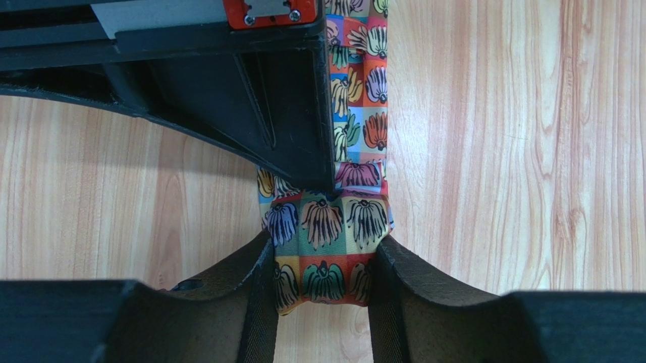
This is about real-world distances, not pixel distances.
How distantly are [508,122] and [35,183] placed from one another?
0.784 feet

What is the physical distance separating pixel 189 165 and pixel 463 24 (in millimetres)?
160

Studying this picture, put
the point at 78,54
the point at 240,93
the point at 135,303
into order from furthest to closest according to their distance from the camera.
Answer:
the point at 240,93 → the point at 78,54 → the point at 135,303

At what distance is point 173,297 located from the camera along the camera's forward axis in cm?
4.1

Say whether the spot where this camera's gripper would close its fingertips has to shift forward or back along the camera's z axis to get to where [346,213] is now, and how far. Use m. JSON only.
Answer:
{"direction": "back", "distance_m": 0.032}

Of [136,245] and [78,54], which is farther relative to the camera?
[136,245]

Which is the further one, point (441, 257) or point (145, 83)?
point (441, 257)

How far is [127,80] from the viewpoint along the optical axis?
9.6cm

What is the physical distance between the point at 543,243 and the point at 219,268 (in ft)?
0.538

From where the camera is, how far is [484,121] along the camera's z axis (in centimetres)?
17.1

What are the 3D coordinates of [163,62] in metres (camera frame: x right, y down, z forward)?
(-0.050, -0.037, 0.100)

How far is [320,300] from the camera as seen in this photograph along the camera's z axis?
0.389 feet

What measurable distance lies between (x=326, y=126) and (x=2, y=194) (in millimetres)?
161

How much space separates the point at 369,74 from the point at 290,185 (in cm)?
6.3

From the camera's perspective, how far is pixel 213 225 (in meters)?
0.160

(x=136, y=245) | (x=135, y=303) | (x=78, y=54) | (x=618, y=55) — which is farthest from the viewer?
(x=618, y=55)

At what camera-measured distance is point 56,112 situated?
15.8 centimetres

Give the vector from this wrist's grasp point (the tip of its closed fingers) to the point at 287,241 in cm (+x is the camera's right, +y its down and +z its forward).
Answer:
(-1.3, 0.1, -3.3)

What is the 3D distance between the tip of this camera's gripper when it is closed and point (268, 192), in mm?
32

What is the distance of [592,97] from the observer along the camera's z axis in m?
0.176

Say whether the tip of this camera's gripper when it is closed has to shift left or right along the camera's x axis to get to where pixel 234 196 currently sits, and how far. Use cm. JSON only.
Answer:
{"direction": "left", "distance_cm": 4.5}

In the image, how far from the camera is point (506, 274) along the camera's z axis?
0.551 feet

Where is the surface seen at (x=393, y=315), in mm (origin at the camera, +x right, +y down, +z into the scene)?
(16, 31, 78)

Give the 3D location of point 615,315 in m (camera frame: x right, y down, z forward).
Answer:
(0.028, 0.013, 0.032)

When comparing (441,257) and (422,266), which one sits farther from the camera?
(441,257)

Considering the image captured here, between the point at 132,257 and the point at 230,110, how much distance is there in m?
0.096

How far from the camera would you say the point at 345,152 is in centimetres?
15.1
